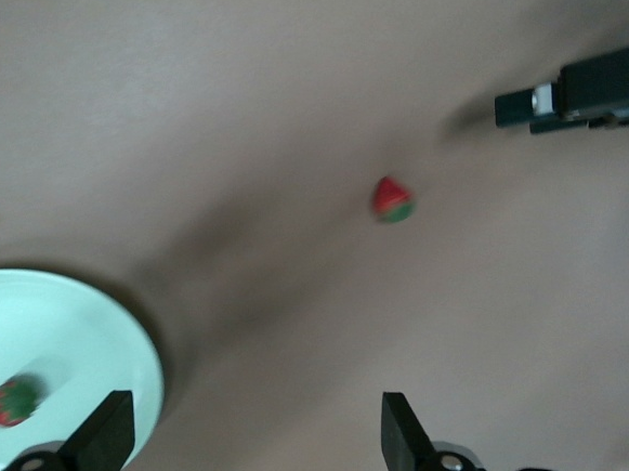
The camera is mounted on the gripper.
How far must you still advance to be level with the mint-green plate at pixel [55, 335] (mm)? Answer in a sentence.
The remaining forward travel before the fingers are even with the mint-green plate at pixel [55, 335] is 150 mm.

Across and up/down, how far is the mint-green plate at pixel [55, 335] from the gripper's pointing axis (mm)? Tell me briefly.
Move 164 mm to the left and 22 mm down.

